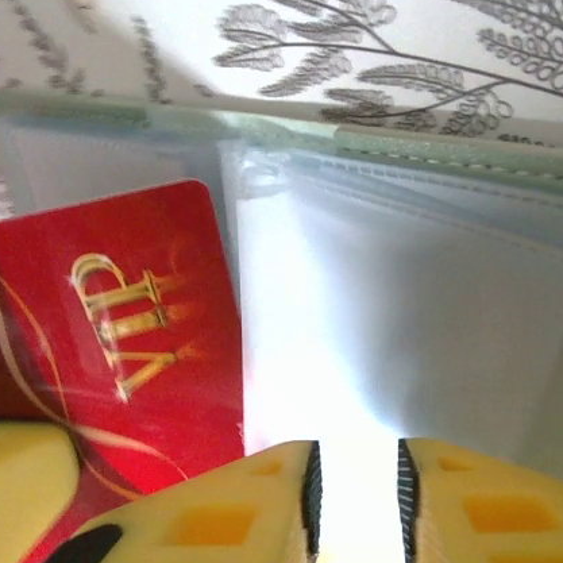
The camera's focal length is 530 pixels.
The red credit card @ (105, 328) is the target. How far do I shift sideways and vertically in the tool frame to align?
44 millimetres left, 23 millimetres up.
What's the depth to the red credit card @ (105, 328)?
~91 millimetres.
